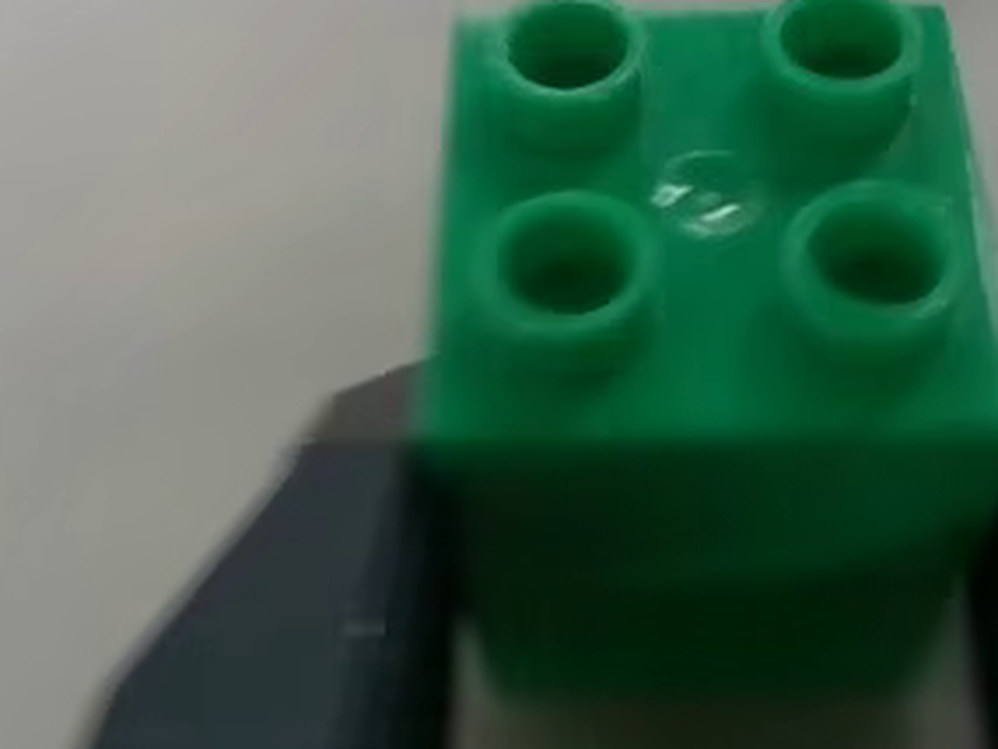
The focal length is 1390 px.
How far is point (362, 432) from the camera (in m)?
0.083
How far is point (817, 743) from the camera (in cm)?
9.0
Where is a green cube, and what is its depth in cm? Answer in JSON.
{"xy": [730, 379], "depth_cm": 7.7}
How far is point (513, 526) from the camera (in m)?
0.083
